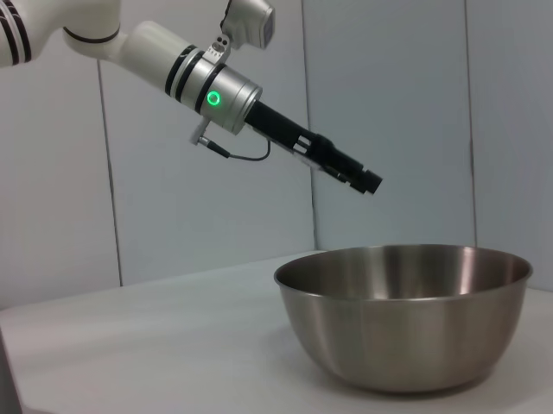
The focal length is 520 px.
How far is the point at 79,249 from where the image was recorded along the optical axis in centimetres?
85.4

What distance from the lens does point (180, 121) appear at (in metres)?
0.925

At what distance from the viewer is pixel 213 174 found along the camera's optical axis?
3.163 ft

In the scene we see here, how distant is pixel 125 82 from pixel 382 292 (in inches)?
22.69

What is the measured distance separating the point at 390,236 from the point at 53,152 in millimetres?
569

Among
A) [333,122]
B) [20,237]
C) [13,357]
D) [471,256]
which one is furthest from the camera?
[333,122]

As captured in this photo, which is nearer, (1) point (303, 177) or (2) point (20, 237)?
(2) point (20, 237)

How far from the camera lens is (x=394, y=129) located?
0.860 metres

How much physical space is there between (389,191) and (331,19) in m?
0.327

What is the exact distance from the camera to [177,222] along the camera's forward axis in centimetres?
93.4

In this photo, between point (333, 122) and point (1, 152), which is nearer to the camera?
point (1, 152)

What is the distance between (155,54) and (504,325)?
0.394 meters

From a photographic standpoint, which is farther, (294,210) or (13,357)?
(294,210)

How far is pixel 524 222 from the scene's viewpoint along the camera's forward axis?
0.689 metres

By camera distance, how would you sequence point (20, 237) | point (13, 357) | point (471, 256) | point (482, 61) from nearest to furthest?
point (471, 256) < point (13, 357) < point (482, 61) < point (20, 237)

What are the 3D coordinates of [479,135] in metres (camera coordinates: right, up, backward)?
(0.271, 0.100, -0.724)

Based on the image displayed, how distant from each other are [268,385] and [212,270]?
0.537 metres

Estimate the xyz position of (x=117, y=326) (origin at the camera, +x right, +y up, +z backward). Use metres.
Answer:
(-0.206, -0.148, -0.659)

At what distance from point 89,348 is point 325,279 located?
0.896 ft

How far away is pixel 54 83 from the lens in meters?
0.821

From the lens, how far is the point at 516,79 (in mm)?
663

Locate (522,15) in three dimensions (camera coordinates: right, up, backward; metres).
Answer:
(0.291, 0.235, -0.641)

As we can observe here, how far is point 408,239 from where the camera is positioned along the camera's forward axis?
874 mm
